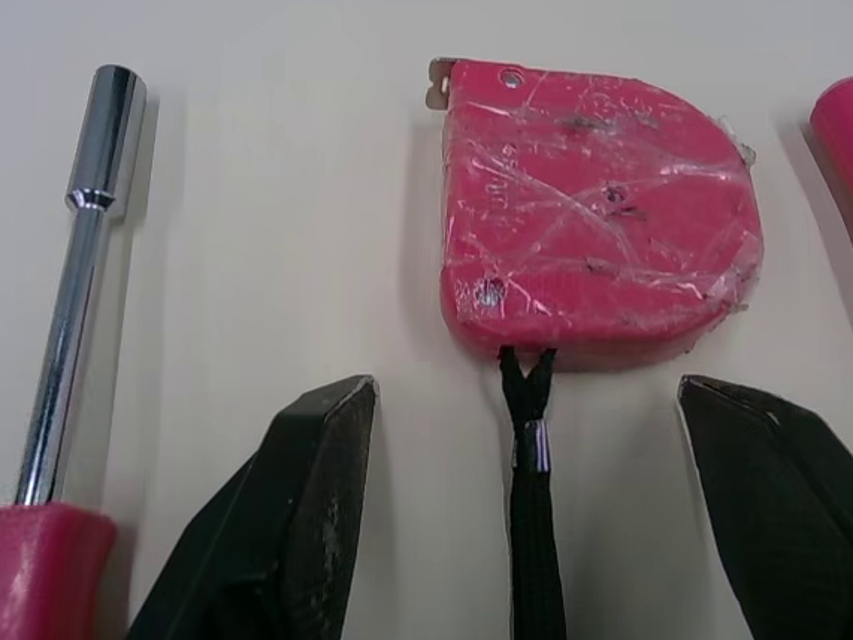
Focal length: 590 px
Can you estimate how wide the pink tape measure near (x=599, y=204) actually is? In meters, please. 0.058
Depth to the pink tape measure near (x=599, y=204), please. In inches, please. 4.1
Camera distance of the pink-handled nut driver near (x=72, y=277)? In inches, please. 4.0
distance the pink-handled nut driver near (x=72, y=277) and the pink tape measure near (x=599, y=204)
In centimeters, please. 9.4
